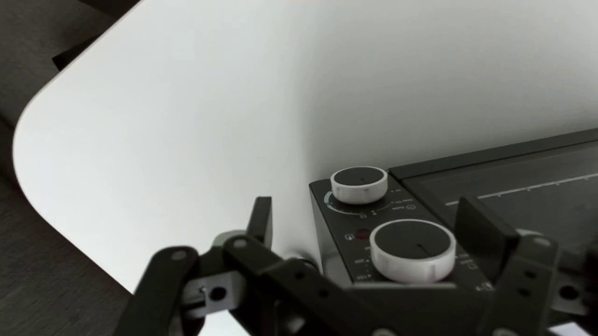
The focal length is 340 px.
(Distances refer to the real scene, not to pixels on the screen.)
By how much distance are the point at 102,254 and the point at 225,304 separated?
0.27 m

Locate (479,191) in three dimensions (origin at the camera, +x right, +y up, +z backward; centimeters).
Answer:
(13.7, -1.6, -26.4)

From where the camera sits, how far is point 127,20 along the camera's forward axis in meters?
0.27

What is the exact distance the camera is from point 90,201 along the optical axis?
30.9 cm

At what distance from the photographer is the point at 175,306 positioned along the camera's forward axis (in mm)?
87

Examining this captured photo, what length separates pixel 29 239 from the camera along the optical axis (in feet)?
2.23

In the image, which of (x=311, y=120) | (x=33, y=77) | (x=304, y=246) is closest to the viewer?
(x=311, y=120)

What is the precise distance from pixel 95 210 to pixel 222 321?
0.546 feet

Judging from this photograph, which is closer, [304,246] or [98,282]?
[304,246]

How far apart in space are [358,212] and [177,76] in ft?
0.61

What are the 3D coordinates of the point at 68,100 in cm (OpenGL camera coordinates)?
(-19.2, 5.8, -28.4)

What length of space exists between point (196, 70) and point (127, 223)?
0.510 ft

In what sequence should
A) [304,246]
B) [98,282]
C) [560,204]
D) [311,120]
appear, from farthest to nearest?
1. [98,282]
2. [304,246]
3. [311,120]
4. [560,204]

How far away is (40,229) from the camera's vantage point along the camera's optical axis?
0.71 metres

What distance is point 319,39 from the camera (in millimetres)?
297

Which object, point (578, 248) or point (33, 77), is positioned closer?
point (578, 248)

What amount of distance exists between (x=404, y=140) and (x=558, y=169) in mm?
124

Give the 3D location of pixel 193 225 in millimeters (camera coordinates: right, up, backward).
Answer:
(-103, -53, -328)

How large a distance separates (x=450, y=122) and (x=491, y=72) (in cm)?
5.8

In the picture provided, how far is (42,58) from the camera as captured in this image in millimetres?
921

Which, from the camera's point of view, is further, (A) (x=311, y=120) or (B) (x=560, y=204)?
(A) (x=311, y=120)

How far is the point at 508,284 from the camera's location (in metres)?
0.09

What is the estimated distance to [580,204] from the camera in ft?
0.79
